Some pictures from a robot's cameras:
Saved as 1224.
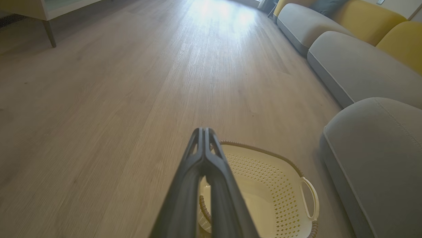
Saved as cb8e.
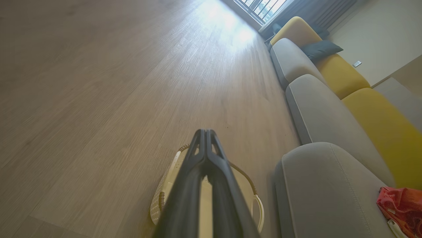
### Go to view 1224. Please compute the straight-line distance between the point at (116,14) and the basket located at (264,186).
Around 1626 mm, point to point.

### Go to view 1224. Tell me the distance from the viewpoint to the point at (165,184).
Maybe 524 mm.

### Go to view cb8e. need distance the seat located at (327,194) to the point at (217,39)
That's roughly 1578 mm.

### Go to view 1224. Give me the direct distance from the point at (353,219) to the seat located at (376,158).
roughly 216 mm

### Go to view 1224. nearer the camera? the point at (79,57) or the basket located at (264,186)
Looks like the basket located at (264,186).

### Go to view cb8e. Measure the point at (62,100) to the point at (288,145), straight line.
About 1291 mm.

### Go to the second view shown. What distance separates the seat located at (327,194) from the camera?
I'd estimate 546 mm.

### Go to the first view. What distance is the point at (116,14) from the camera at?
1307 mm.

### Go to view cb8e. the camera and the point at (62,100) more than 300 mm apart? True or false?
True.

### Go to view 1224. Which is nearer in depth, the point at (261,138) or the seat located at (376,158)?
The seat located at (376,158) is in front.

